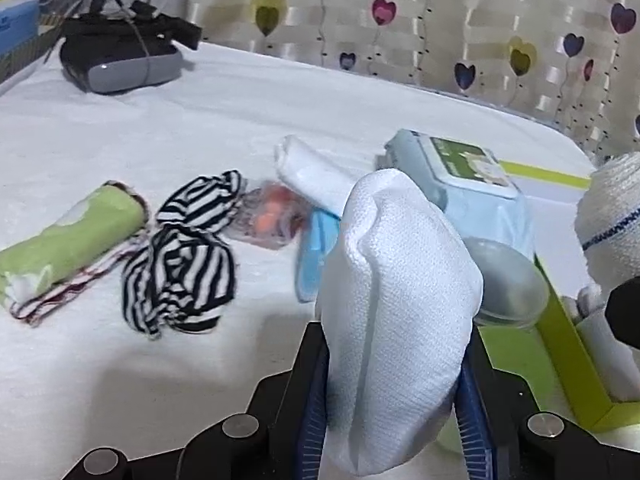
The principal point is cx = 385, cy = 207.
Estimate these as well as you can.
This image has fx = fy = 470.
What are the coordinates, in centimetres, of the pale bundled sock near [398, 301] in a camera-centered frame with axes x right, y down, z forward? Answer: [0.2, 1.8, 9.6]
